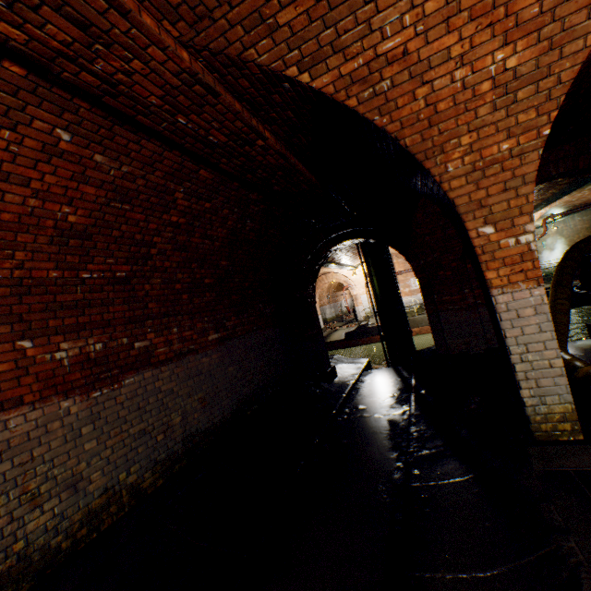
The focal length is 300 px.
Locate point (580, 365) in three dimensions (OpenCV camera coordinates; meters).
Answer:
(4.47, 1.09, 4.64)

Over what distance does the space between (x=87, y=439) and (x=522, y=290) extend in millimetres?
5104

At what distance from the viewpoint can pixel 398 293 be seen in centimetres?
1180

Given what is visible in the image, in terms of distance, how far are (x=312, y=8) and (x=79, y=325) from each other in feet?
13.0

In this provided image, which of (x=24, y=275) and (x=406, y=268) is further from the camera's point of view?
(x=406, y=268)

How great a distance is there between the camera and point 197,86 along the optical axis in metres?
2.58

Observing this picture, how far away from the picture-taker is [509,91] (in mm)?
2588

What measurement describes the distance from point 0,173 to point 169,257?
2265mm

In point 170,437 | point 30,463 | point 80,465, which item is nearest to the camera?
point 30,463

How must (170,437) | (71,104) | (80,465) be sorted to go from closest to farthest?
(71,104) < (80,465) < (170,437)

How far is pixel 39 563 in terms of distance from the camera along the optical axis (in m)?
2.85

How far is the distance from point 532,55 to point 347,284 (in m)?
21.4

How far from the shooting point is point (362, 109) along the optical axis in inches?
110

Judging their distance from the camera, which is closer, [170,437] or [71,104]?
[71,104]

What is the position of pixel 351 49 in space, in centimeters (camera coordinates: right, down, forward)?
(46, -203, 244)

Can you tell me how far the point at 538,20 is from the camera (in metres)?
2.26

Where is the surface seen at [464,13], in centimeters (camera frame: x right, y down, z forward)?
(129, -215, 225)

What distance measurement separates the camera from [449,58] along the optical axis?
2.47 meters

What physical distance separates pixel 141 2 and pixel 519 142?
10.7ft

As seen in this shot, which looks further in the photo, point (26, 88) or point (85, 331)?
point (85, 331)

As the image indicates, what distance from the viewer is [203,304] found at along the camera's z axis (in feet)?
18.7

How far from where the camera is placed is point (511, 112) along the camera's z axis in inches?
105

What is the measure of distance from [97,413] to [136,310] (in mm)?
1414
